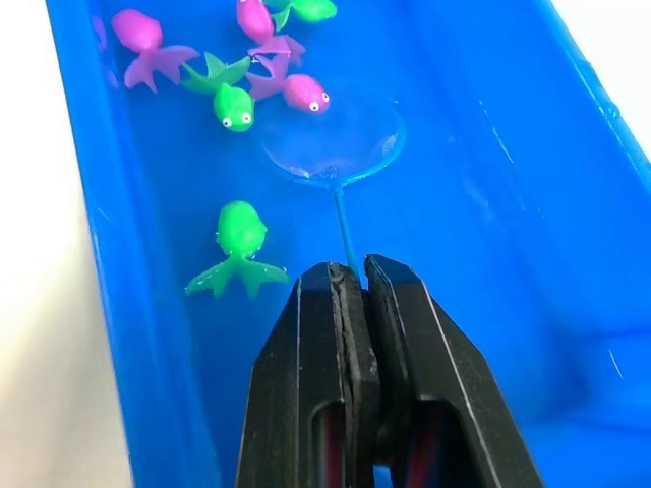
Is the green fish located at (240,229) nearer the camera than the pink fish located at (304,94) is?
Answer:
Yes.
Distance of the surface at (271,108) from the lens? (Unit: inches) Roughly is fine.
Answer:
7 inches.
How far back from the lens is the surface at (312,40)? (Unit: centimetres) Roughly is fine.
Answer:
20 centimetres.
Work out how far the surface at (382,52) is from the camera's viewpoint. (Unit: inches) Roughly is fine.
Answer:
8 inches.
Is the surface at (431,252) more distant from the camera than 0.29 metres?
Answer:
No.
